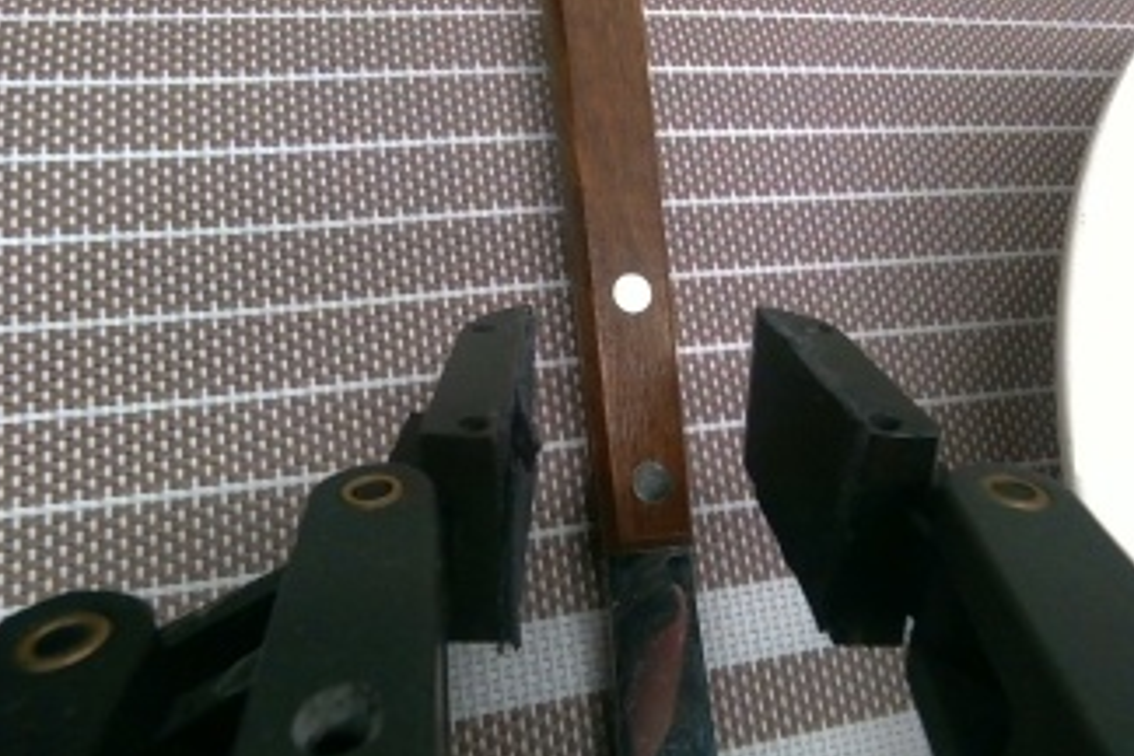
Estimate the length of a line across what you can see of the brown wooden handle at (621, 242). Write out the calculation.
Actual span ≈ 1.4 cm
Edge pixels: (570, 248), (664, 238)
Span in pixels = √((664 − 570)² + (248 − 238)²) = 95 px
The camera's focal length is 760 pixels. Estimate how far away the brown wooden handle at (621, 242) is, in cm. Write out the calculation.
Distance = focal length × actual span ÷ span in pixels = 760 × 1.4 ÷ 95 = 11.2 cm
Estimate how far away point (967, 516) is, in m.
0.067
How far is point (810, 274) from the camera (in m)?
0.131
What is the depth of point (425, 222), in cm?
12.1
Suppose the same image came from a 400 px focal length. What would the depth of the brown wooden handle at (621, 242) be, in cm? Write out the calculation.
Distance = focal length × actual span ÷ span in pixels = 400 × 1.4 ÷ 95 = 5.9 cm
